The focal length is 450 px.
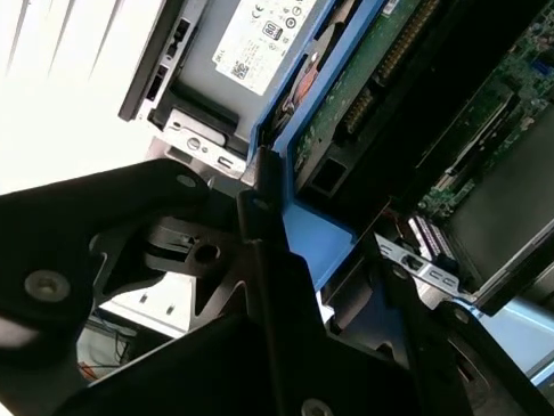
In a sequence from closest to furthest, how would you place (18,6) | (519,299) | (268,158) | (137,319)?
(268,158) < (18,6) < (519,299) < (137,319)

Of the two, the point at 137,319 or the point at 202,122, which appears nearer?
the point at 202,122

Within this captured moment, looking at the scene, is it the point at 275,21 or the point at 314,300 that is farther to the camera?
the point at 275,21

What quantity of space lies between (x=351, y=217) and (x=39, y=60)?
461mm

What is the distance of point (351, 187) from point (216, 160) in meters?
0.226

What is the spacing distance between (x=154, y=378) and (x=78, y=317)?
0.015 meters

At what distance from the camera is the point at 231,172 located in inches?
13.51

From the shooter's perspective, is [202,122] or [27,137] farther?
[27,137]

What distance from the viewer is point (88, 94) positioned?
48.8 centimetres

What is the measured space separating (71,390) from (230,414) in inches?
0.96

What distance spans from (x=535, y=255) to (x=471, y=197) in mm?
151

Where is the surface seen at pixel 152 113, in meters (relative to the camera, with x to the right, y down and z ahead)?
(-0.089, -0.067, 0.325)

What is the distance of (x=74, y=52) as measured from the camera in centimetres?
46.7

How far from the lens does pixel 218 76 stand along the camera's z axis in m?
0.322

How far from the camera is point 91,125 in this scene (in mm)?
504

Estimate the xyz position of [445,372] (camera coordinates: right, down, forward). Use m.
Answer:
(0.033, 0.032, 0.087)

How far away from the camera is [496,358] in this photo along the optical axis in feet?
0.342

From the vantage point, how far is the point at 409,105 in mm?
114

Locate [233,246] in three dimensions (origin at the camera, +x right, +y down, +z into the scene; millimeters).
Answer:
(-11, 9, 109)

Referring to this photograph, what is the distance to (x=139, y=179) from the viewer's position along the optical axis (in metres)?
0.100

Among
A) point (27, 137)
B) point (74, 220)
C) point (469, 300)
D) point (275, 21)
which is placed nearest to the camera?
point (74, 220)

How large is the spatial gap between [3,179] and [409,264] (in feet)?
1.561

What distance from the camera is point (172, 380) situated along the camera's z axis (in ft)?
0.213
